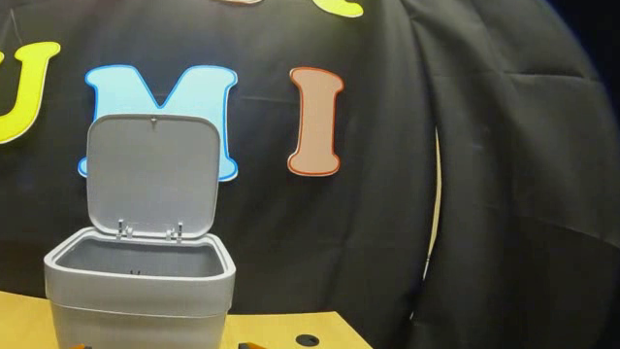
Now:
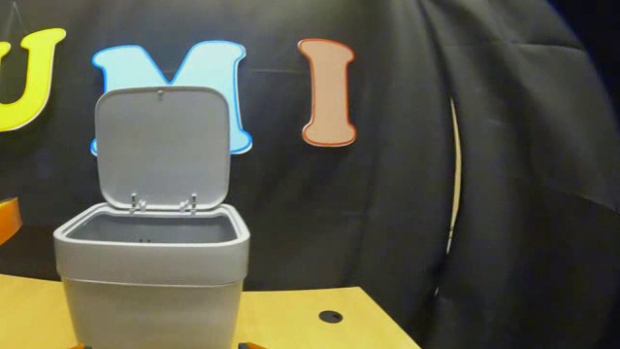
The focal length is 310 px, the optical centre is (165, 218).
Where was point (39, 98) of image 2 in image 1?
[29, 113]
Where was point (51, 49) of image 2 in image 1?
[45, 63]
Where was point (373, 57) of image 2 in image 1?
[362, 86]
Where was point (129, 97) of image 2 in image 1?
[122, 123]
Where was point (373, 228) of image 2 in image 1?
[351, 255]
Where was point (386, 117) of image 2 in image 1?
[371, 147]
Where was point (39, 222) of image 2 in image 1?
[20, 237]
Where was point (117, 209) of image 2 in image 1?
[104, 234]
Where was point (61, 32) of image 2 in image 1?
[56, 46]
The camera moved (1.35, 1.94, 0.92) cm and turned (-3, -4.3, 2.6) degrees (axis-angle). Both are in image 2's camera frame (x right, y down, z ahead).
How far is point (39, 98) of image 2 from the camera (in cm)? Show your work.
Same point in image 1: (29, 113)
Lens distortion: too large to triangulate
Estimated depth: about 63.0 cm
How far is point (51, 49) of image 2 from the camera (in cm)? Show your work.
Same point in image 1: (45, 63)
Lens distortion: too large to triangulate
Estimated depth: about 60.7 cm
